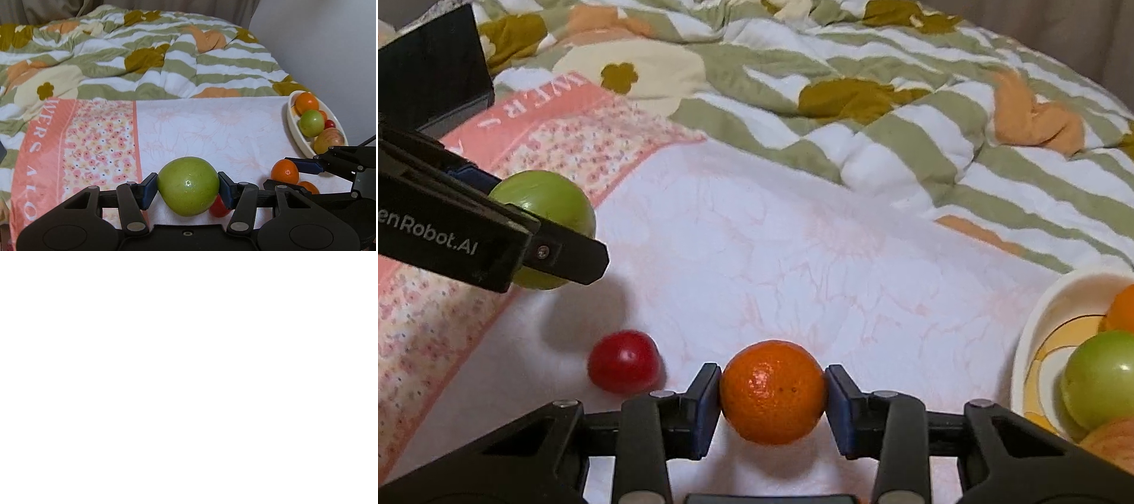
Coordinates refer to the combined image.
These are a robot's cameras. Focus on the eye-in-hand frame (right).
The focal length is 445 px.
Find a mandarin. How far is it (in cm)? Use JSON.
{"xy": [773, 393], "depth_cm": 12.4}
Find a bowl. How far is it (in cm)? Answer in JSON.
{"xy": [1031, 344], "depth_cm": 18.6}
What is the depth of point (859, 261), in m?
0.25
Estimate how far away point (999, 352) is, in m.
0.22
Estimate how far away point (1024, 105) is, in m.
0.65
